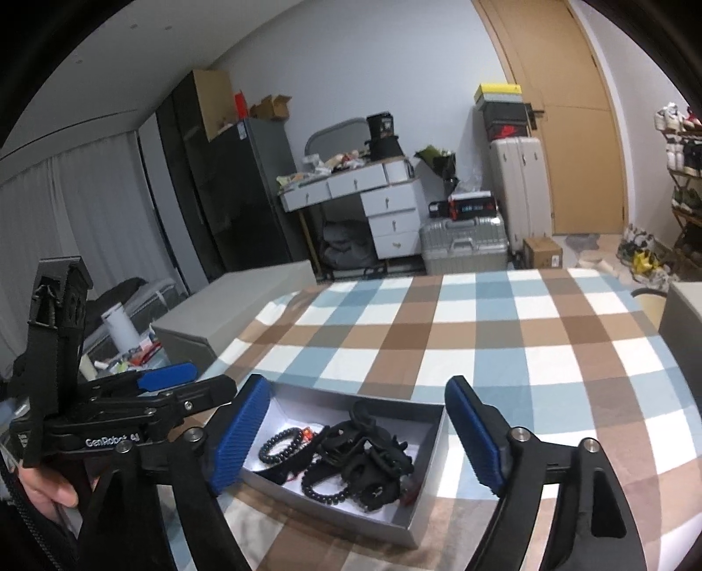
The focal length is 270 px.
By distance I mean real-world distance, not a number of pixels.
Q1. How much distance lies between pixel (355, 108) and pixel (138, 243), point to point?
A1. 283.5 centimetres.

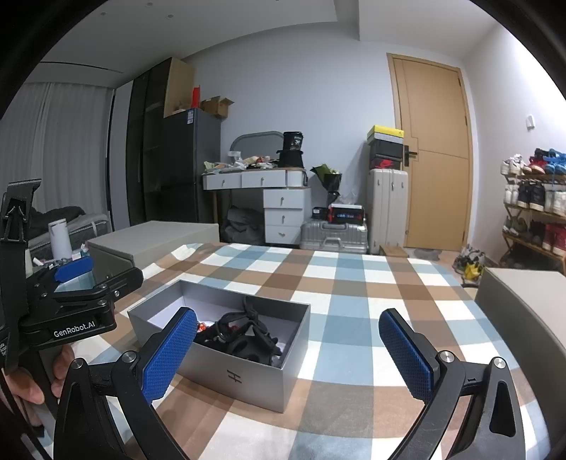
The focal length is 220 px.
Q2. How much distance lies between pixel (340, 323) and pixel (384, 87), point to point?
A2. 229.7 centimetres.

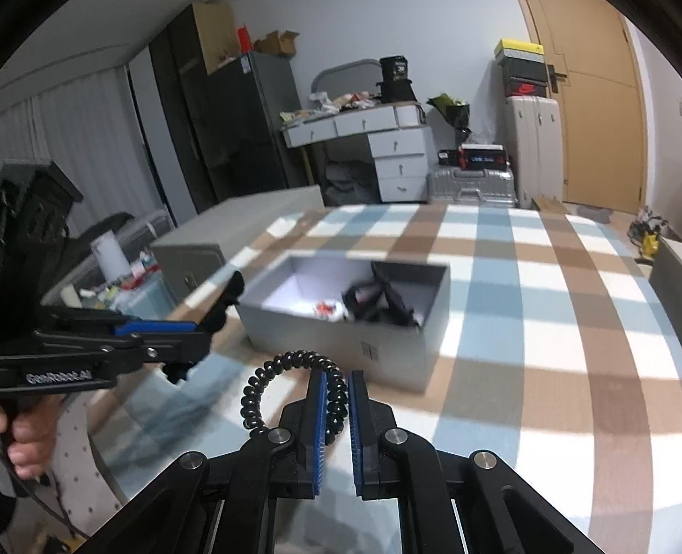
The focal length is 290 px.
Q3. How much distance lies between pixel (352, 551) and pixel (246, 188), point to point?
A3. 245.2 centimetres.

